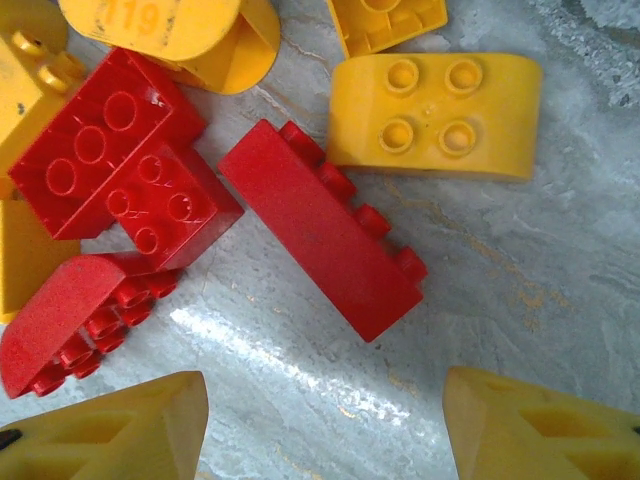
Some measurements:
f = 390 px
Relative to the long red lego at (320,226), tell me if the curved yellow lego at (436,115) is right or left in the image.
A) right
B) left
A) right
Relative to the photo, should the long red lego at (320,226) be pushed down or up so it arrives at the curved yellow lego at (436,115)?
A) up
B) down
A) up
